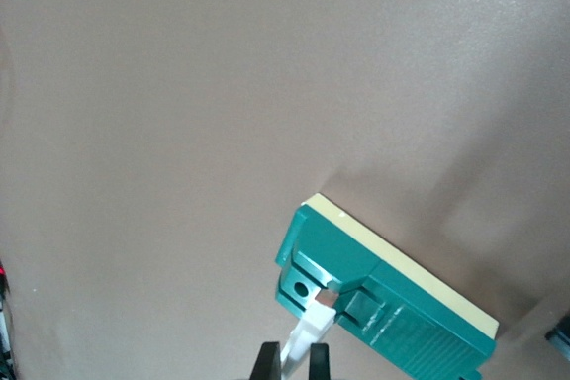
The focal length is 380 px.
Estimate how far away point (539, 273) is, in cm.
17.6
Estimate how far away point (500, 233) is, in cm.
17.8
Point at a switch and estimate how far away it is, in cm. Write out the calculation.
Location: (367, 306)
Edges: (350, 298), (376, 322)
Size in the image = √((376 − 350)² + (322 − 298)²) = 35 px
Real size ≈ 1.7 cm
Distance from the camera = focal length × real size ÷ size in the image = 380 × 1.7 ÷ 35 = 18.5 cm
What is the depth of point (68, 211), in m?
0.376
